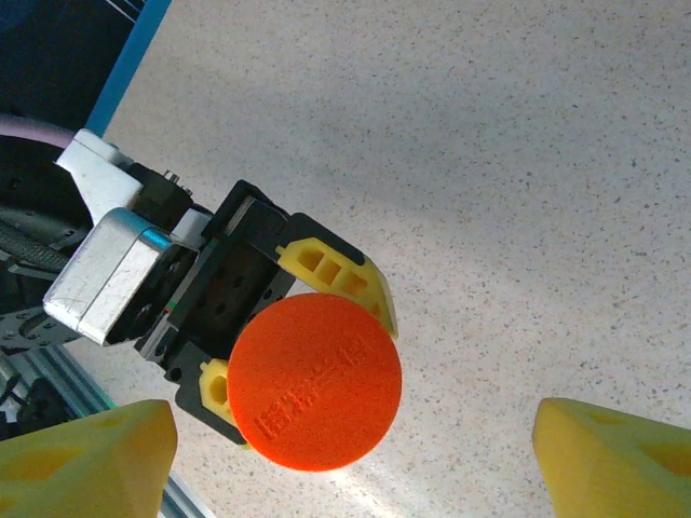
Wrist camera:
Give your best guess for how wide the orange cap is. 49mm
How far into the scene is the orange cap, counting from the camera? 119mm
